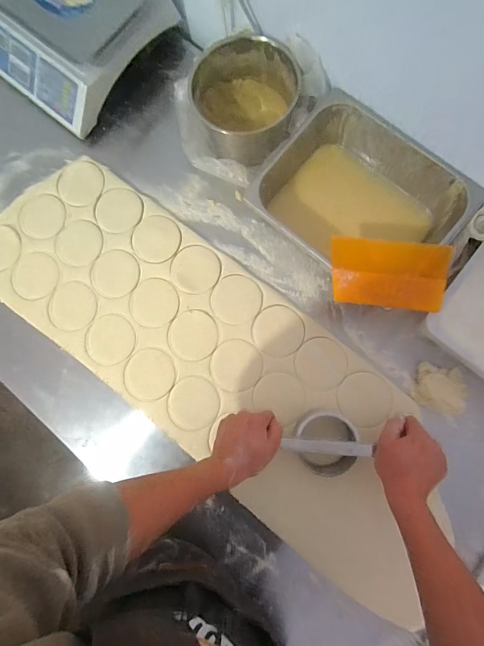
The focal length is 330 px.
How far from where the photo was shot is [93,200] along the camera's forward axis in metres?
0.692

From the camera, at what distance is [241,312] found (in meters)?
0.649

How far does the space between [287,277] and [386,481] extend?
39.0 centimetres

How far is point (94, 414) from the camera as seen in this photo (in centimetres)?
66.8

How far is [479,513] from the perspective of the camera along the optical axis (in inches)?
22.77

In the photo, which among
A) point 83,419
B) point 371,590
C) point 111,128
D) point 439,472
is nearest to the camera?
point 439,472

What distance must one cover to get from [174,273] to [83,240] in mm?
205

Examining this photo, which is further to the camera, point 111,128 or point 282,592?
point 111,128

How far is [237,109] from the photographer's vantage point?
0.689 meters

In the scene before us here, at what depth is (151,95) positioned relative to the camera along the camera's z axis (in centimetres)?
77.2

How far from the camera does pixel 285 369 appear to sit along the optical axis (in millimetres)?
639

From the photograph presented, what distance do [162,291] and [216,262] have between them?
12.3cm

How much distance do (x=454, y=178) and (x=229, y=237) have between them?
0.406 metres

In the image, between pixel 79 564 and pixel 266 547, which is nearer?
pixel 79 564

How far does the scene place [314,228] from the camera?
70.4 cm

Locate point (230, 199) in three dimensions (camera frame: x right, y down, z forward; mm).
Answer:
(-25, -258, 697)

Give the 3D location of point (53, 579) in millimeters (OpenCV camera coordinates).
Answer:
(-147, 199, 260)

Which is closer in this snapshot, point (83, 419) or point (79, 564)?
point (79, 564)

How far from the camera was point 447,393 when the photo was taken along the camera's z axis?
0.602 meters

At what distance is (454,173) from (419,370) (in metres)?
0.344

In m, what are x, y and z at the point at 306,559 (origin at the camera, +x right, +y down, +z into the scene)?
(0.115, 0.420, 0.596)

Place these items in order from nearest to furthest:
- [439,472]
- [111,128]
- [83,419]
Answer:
[439,472]
[83,419]
[111,128]

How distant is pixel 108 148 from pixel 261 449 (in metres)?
0.736
